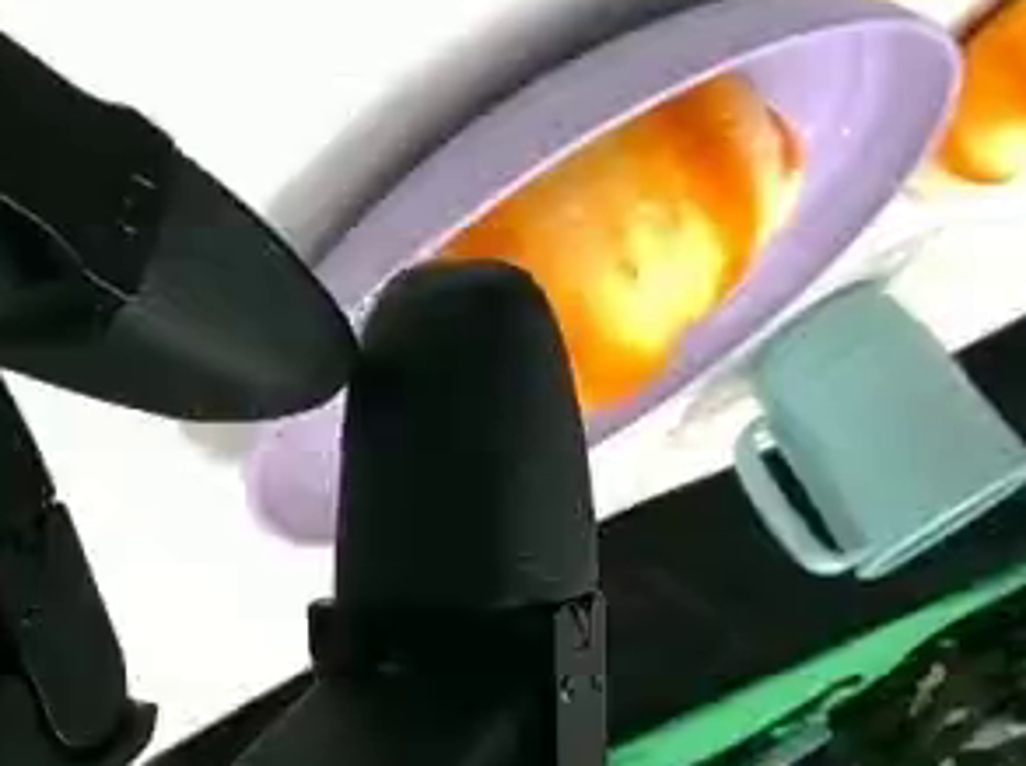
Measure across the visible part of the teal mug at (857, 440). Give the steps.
Physical size ≈ 9.3 cm
Endpoints: (761, 513), (957, 366)
Size in pixels = √((957 − 761)² + (513 − 366)²) = 245 px
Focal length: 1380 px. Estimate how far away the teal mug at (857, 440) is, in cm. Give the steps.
Distance = focal length × physical size ÷ size in pixels = 1380 × 9.3 ÷ 245 = 52.4 cm
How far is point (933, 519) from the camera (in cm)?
49.7
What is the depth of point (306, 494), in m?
0.352
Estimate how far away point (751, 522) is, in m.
1.018
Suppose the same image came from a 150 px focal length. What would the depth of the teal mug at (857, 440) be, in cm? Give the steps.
Distance = focal length × physical size ÷ size in pixels = 150 × 9.3 ÷ 245 = 5.7 cm
